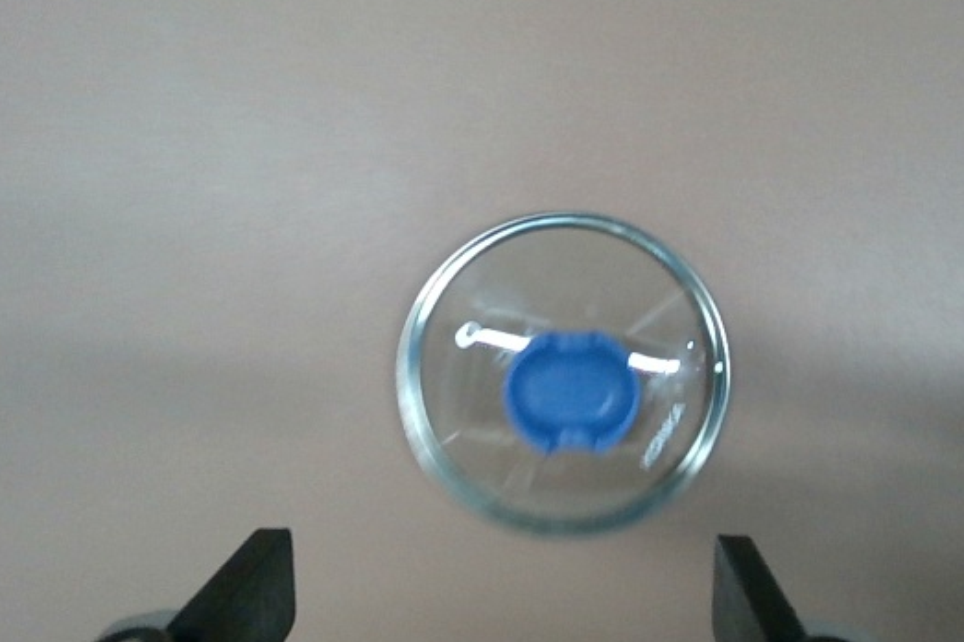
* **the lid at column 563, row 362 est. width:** 17.6 cm
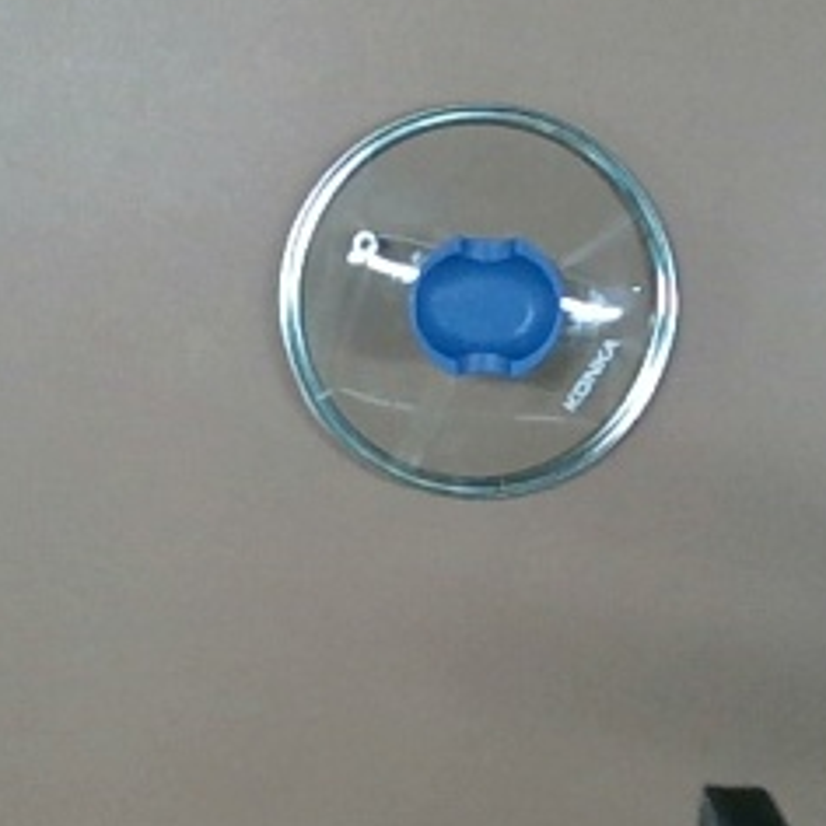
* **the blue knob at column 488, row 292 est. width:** 6.1 cm
